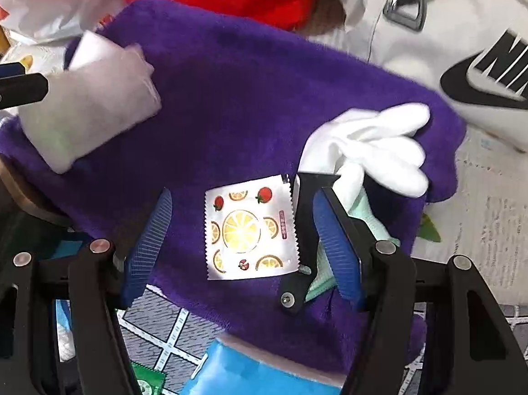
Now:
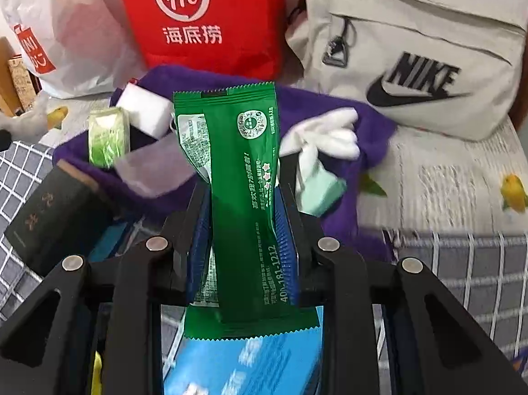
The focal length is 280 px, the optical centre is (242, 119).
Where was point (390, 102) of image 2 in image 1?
[471, 98]
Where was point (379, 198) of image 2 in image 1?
[432, 244]
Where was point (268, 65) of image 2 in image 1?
[294, 6]
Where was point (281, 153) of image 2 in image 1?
[304, 169]
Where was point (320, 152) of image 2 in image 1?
[367, 176]
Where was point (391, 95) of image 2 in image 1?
[475, 89]
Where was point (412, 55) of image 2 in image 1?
[517, 39]
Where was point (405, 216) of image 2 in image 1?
hidden
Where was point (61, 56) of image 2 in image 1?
[12, 0]
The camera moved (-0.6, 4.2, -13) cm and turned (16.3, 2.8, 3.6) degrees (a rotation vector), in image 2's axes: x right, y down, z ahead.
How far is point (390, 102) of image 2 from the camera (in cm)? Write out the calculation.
Match in image 1: (471, 98)
Lens distortion: too large to triangulate
Depth by eye ~ 30.6 cm
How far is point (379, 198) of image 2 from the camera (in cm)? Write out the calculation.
Match in image 1: (432, 244)
Lens distortion: too large to triangulate
Depth by eye ~ 26.3 cm
